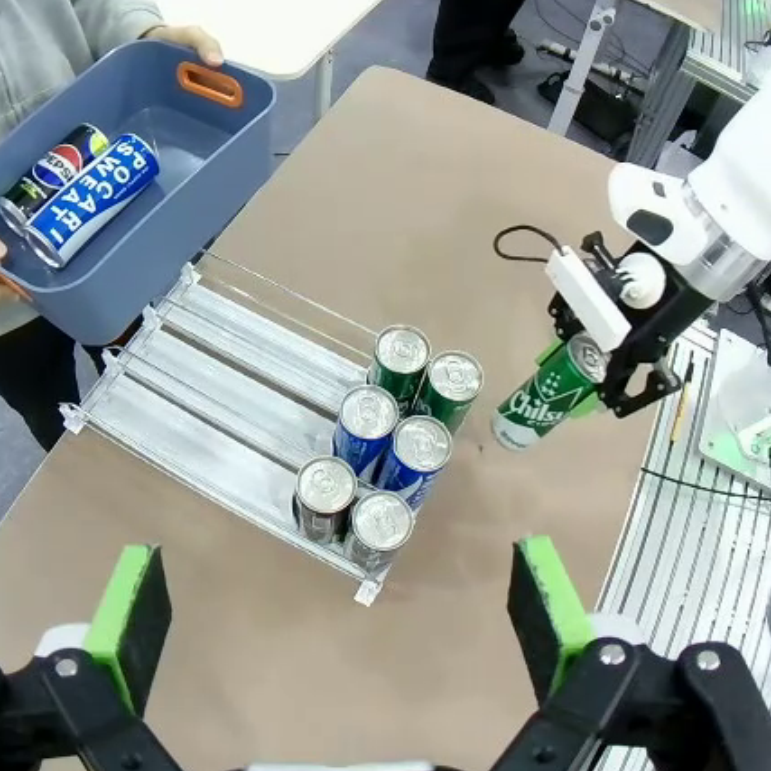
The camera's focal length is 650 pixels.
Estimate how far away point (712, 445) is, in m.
0.857
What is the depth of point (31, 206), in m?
0.513
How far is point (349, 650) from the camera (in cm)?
58.7
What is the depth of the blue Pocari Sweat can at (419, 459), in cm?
55.7
